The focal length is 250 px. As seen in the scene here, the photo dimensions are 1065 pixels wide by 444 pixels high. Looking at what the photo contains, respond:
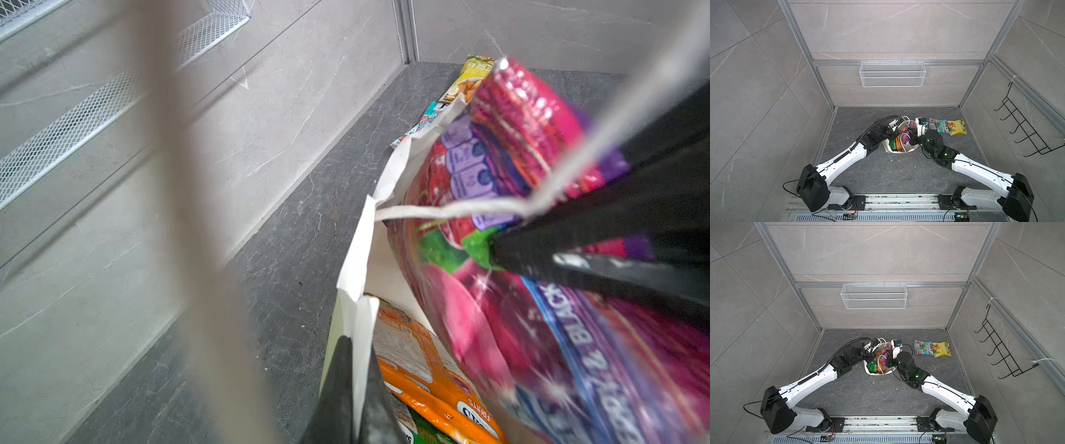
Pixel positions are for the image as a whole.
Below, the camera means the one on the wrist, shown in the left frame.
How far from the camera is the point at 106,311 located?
411mm

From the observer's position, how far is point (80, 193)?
342mm

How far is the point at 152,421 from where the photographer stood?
373mm

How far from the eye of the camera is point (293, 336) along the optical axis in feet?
1.22

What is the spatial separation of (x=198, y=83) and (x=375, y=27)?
1.418 feet

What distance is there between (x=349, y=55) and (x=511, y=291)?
62.1cm

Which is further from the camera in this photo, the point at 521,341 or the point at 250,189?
the point at 250,189

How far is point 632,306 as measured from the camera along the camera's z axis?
71mm

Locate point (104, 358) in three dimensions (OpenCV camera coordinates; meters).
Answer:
(-0.434, 0.240, 0.431)

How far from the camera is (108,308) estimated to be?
412 mm

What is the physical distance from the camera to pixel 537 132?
6.5 centimetres

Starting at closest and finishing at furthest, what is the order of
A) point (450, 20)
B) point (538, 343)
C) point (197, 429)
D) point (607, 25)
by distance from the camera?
point (538, 343) → point (197, 429) → point (607, 25) → point (450, 20)

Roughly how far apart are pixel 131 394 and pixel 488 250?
590 millimetres

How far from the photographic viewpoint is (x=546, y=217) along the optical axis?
0.07m

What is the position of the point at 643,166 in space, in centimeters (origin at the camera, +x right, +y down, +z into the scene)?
(6.6, -0.9, 5.7)

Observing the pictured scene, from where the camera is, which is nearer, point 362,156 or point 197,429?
point 197,429

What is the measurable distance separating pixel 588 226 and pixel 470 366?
2.36 inches
